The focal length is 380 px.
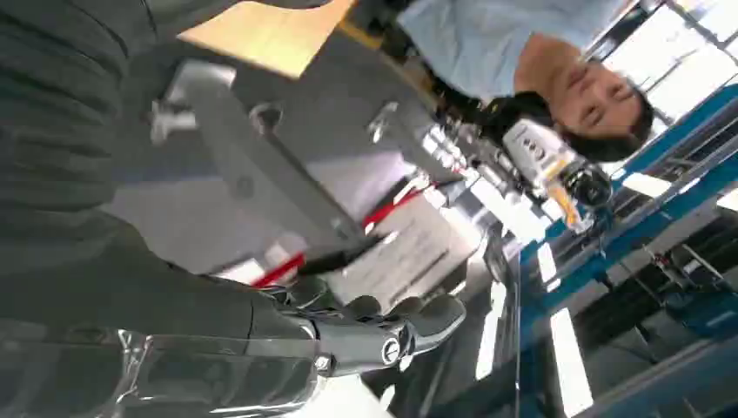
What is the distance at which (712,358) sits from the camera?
162.7cm

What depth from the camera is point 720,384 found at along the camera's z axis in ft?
5.383
